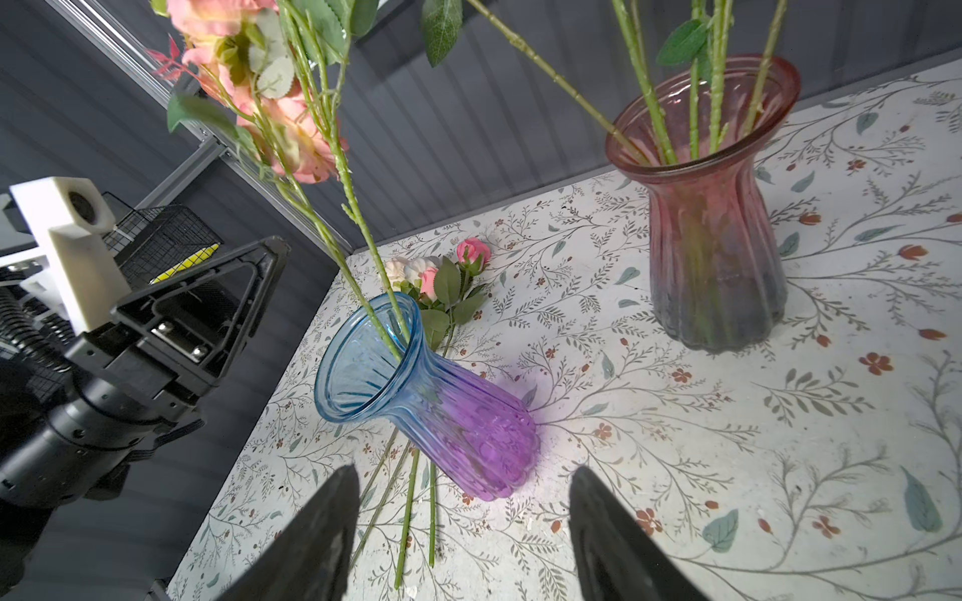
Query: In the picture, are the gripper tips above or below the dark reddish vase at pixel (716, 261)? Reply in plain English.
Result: The gripper tips appear below the dark reddish vase at pixel (716, 261) in the picture.
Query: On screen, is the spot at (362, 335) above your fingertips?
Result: Yes.
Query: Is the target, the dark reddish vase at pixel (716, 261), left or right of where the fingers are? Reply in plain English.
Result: The dark reddish vase at pixel (716, 261) is positioned to the gripper's right.
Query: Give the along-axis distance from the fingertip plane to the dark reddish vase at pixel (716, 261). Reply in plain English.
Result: Along the gripper's pointing direction, the dark reddish vase at pixel (716, 261) lies ahead of the fingertips by 16.6cm.
